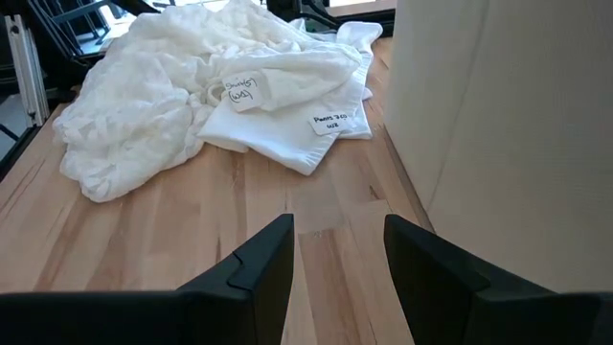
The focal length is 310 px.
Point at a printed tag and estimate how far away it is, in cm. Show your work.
Pixel: (241, 85)
Opposite edges: (228, 96), (258, 86)
Span in pixels = sqrt((258 - 228)^2 + (96 - 86)^2) = 32 px
Actual span ≈ 3.5 cm
Depth = focal length * actual span / span in pixels = 310 * 3.5 / 32 = 33.9 cm
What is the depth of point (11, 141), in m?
0.390
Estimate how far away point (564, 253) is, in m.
0.141
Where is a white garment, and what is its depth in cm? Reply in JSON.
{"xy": [132, 121], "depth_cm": 30.8}
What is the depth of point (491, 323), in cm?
5.2
